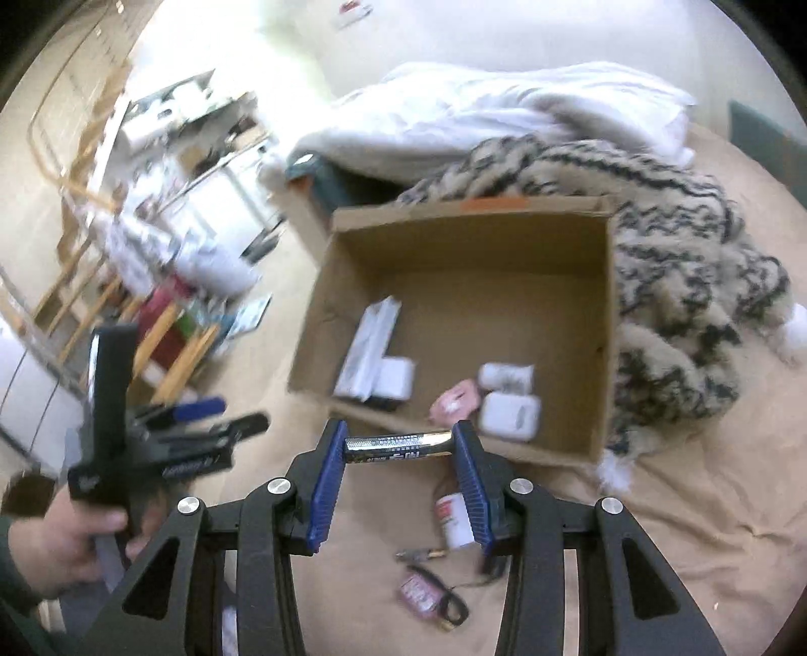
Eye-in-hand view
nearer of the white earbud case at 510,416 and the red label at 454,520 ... red label
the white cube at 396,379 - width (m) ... 0.038
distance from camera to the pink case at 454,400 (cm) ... 29.5
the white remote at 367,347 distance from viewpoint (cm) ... 33.3
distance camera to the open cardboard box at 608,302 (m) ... 0.185
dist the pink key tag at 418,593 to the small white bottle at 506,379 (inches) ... 8.0
